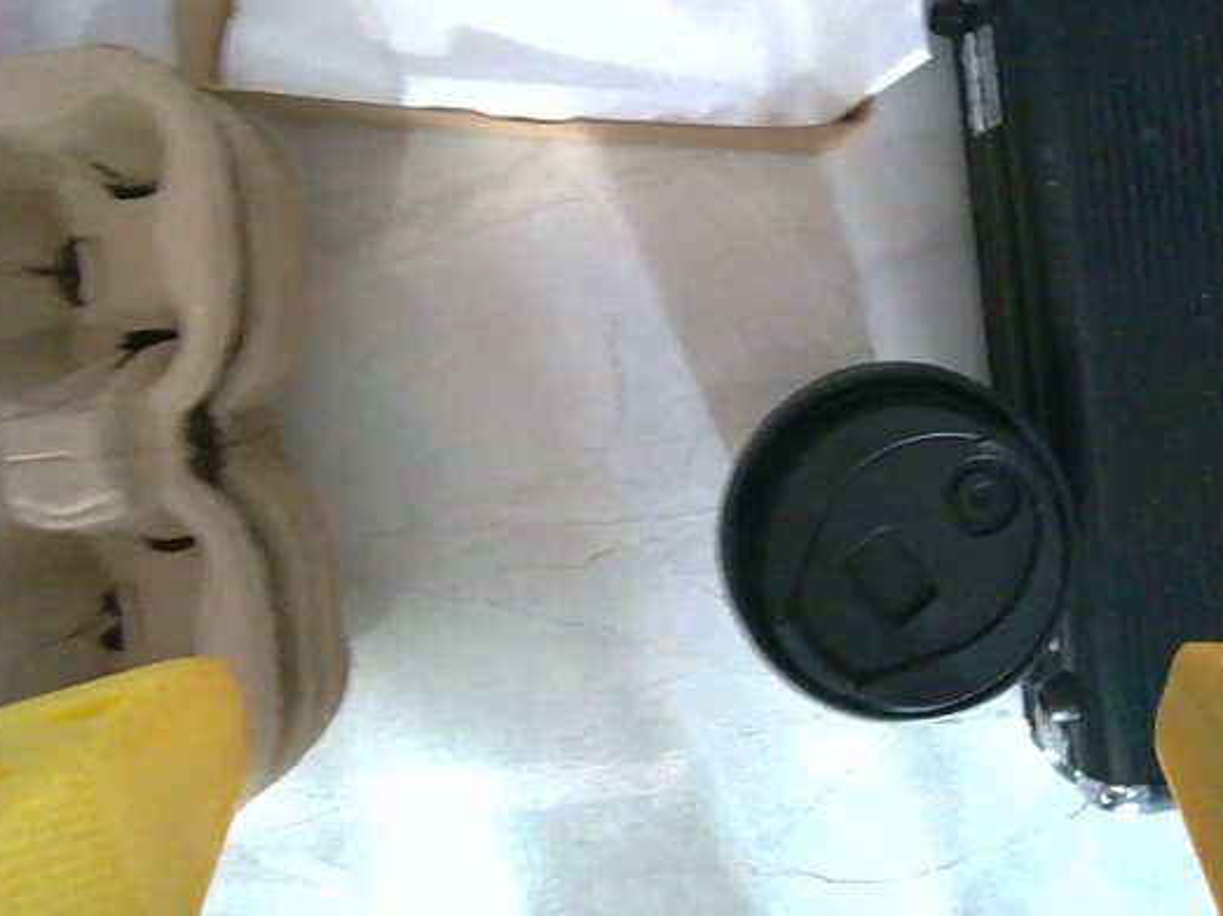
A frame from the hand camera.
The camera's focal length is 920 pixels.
**Question:** Find the true width of the round black lid at (896,518).
**Answer:** Approximately 0.083 metres

